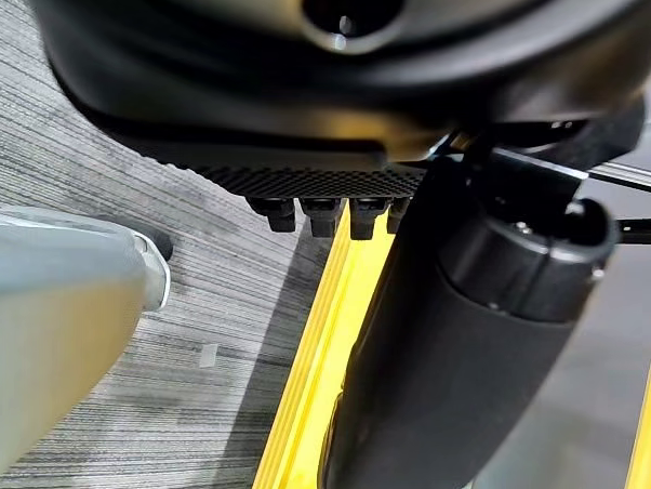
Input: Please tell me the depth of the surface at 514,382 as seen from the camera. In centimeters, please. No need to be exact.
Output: 6 centimeters.
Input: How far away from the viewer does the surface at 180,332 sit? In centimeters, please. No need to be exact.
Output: 55 centimeters.
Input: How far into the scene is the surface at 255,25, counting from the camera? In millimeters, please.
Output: 44 millimeters.
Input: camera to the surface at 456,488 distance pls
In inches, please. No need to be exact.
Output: 3 inches.
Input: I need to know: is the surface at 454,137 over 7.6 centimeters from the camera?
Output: No.
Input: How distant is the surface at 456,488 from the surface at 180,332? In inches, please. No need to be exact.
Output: 22 inches.
